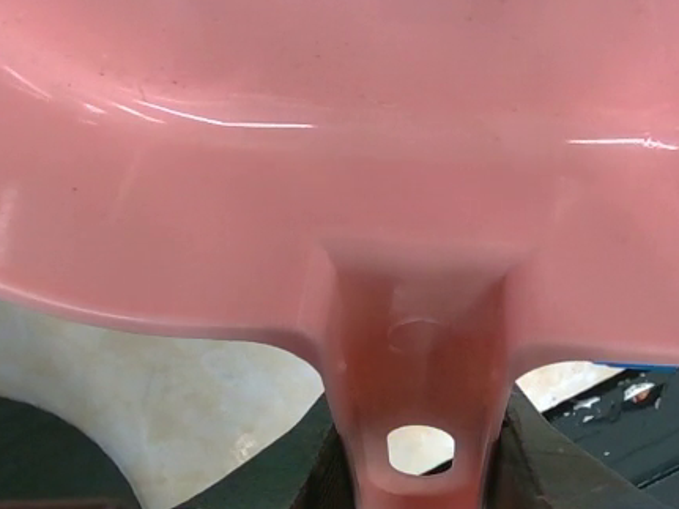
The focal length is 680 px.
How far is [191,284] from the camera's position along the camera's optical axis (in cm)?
8.7

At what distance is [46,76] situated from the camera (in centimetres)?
10.1

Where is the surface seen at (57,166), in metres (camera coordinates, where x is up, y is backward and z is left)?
(0.011, -0.097, 0.037)

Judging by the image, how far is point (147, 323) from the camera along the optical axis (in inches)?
3.32

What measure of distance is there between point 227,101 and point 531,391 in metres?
0.298

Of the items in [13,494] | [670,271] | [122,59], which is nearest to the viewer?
[670,271]

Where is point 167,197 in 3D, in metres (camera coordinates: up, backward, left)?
(0.007, -0.096, 0.023)

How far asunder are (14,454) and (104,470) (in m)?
0.054

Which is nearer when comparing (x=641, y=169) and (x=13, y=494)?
(x=641, y=169)

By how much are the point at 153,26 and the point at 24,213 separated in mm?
31

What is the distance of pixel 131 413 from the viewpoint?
374 mm

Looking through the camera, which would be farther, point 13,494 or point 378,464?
point 13,494

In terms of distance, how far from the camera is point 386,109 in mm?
100

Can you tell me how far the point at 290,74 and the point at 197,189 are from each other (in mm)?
21

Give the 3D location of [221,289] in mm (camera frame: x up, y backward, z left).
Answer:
(-4, -87, 14)

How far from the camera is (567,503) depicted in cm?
7.8

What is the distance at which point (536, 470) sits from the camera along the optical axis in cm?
8.9

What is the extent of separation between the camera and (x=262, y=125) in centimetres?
10.4

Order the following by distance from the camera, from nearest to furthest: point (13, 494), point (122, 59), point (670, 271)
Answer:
1. point (670, 271)
2. point (122, 59)
3. point (13, 494)

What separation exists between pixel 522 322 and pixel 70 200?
0.199ft

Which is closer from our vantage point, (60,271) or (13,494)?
(60,271)

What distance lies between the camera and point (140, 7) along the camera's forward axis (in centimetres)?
9.8

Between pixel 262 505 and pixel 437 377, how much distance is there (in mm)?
32
